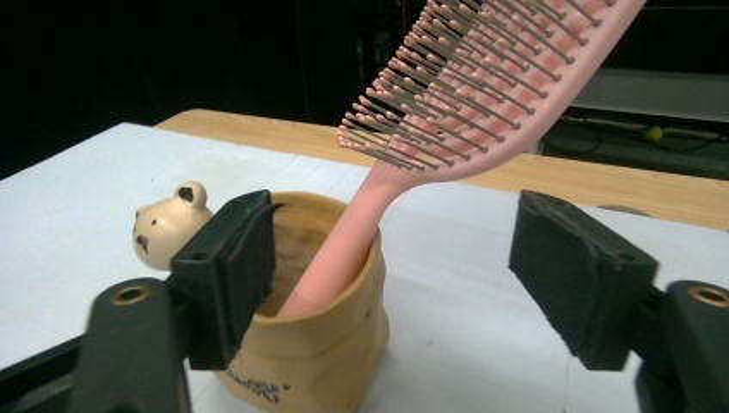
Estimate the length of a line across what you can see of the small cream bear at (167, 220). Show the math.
Actual span ≈ 3.0 cm
Edges: (139, 256), (198, 183)
Span in the image = √((198 − 139)² + (256 − 183)²) = 94 px
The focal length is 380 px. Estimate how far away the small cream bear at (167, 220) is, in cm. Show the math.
Depth = focal length × actual span / span in the image = 380 × 3.0 / 94 = 12.1 cm
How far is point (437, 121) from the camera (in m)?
0.094
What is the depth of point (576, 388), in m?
0.160
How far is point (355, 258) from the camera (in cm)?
12.8
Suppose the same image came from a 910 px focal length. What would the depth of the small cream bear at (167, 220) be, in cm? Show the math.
Depth = focal length × actual span / span in the image = 910 × 3.0 / 94 = 29.0 cm
